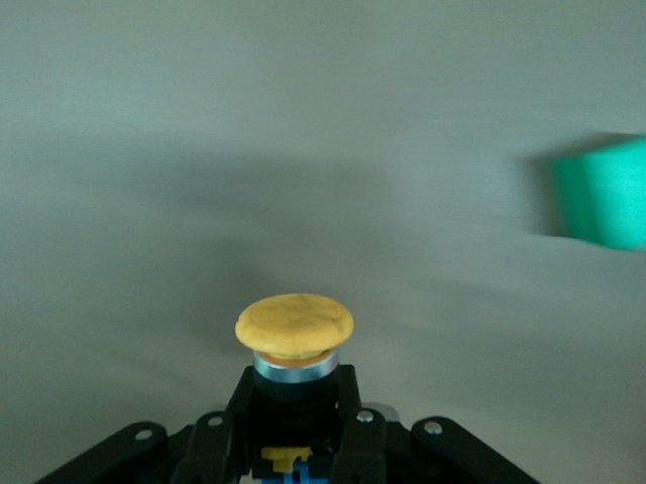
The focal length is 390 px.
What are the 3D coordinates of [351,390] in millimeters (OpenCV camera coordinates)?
(9, 52, 138)

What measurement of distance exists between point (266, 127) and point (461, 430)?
0.659 feet

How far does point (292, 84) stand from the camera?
240mm

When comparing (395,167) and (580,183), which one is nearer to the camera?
(580,183)

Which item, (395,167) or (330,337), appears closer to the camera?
(330,337)

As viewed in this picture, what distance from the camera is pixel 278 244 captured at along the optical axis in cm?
25.8

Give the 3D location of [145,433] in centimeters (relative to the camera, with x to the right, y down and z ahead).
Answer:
(-5.0, 5.3, 10.8)

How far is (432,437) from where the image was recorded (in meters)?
0.105

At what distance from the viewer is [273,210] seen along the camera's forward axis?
0.835 feet

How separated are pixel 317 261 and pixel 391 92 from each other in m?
0.114

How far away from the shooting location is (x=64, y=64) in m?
0.255

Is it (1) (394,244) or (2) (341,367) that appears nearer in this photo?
(2) (341,367)

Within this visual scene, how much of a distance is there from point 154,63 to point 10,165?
12.9 cm

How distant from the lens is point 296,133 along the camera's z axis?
24.5 centimetres

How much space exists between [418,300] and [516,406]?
3.82 inches

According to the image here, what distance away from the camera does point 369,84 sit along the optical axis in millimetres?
235

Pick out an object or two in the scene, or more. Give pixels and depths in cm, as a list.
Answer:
- button (294,338): 12.4 cm

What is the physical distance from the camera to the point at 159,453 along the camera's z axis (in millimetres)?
107
